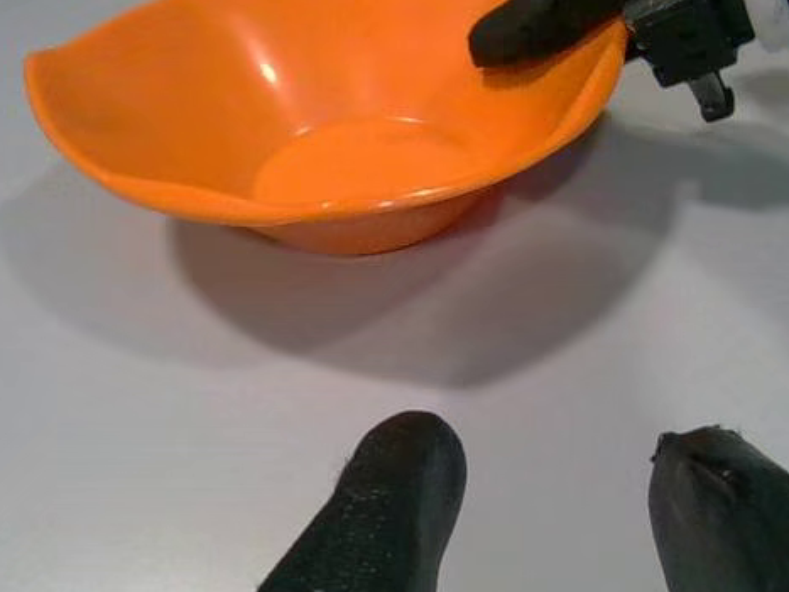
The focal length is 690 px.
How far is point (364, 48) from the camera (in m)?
0.297
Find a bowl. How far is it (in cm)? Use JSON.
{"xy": [323, 120], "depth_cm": 29.9}
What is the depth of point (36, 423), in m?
0.197
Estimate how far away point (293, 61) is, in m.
0.293
